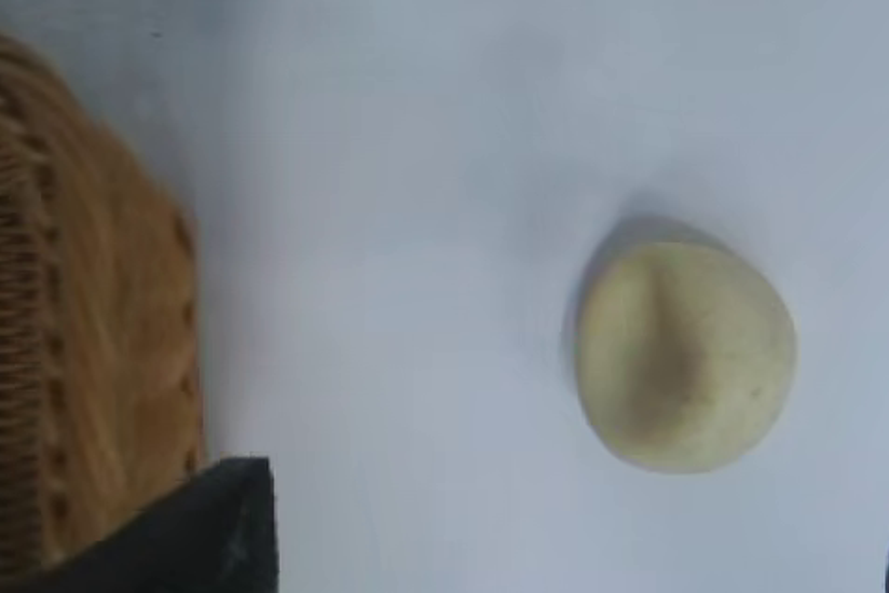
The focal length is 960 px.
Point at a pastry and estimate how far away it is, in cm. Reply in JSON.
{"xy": [684, 353], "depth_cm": 27.3}
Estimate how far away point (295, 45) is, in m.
0.28
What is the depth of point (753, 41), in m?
0.27
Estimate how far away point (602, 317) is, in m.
0.28
